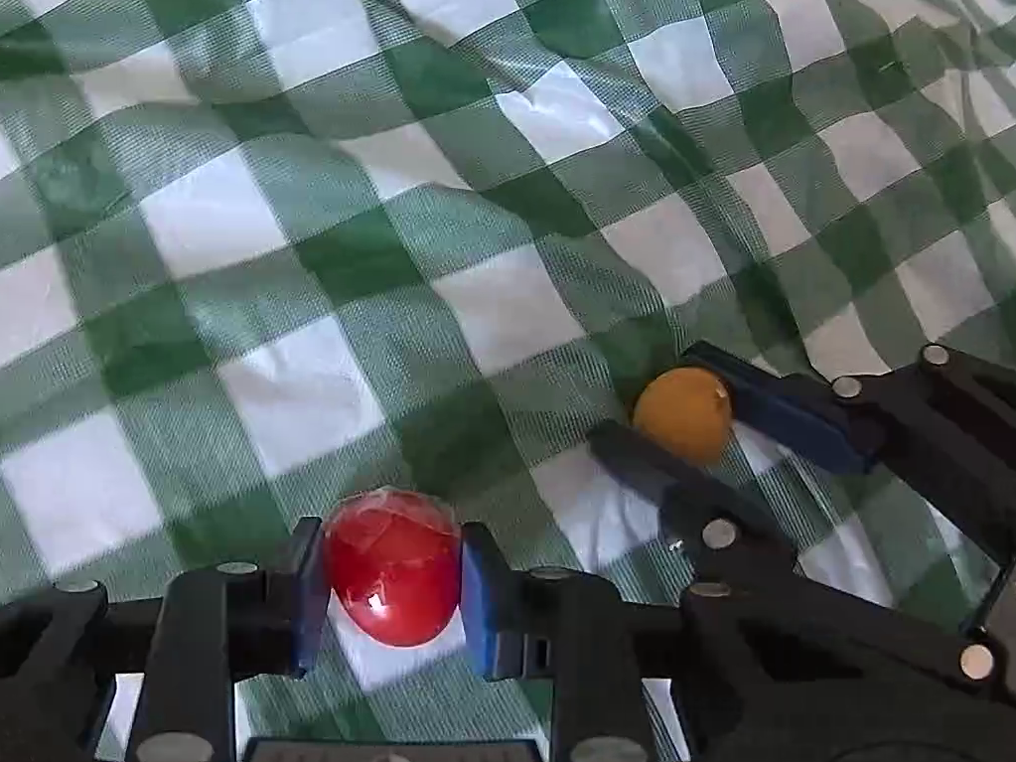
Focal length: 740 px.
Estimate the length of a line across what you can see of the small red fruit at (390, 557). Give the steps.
Physical size ≈ 3.1 cm
Edges: (389, 647), (392, 489)
Apparent size = √((392 - 389)² + (647 - 489)²) = 158 px
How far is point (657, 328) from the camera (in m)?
0.196
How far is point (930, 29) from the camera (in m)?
0.226
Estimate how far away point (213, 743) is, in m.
0.061
